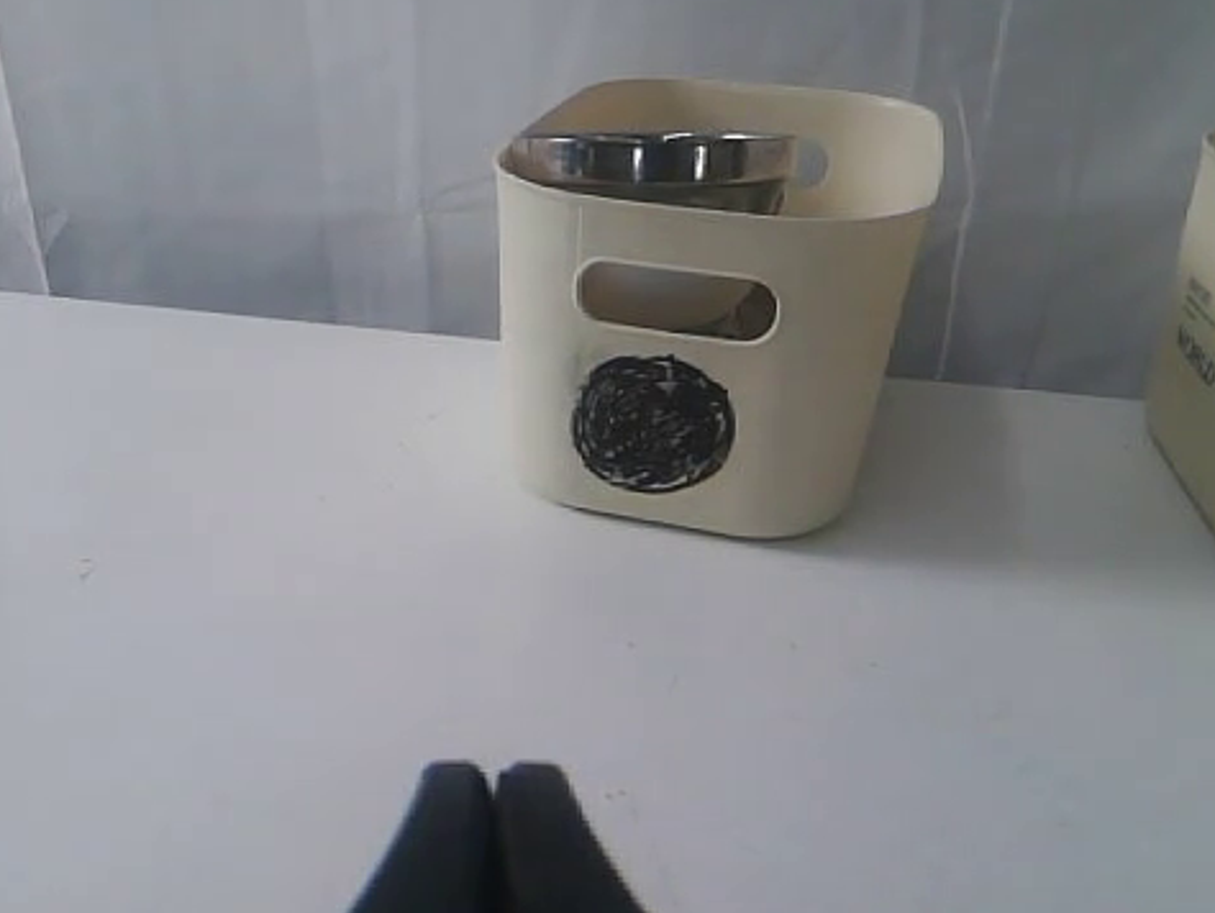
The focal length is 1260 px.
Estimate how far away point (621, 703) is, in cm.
47.7
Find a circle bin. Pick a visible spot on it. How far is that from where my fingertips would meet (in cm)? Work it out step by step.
Where the fingertips would meet: at (492, 854), depth ≈ 12.0 cm
Circle bin: at (660, 414), depth ≈ 57.2 cm
Forward = object depth − fingertip depth = 57.2 − 12.0 = 45.2 cm
Right of the fingertips ≈ 8.3 cm
Down from the fingertips ≈ -7.9 cm
Straight-line distance = √(forward² + right² + down²) = √(45.2² + 8.3² + (-7.9)²) = 46.6 cm
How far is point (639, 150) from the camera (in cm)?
67.4
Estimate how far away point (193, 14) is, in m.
0.81
